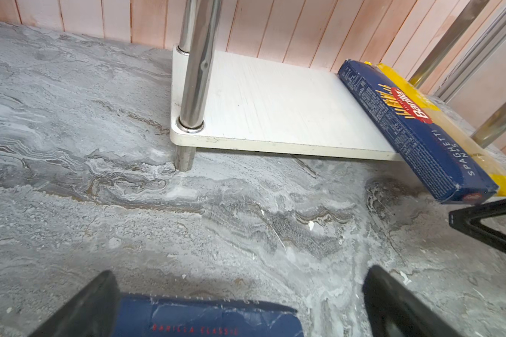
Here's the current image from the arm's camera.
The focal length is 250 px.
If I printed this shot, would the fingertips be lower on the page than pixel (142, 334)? No.
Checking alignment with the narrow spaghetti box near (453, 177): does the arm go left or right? Easy: right.
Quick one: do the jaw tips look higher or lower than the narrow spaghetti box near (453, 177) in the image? In the image, the jaw tips appear lower than the narrow spaghetti box near (453, 177).
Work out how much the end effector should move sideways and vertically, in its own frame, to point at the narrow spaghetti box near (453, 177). It's 242 mm to the right and 75 mm down.
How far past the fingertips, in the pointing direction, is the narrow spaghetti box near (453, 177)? Approx. 169 mm.
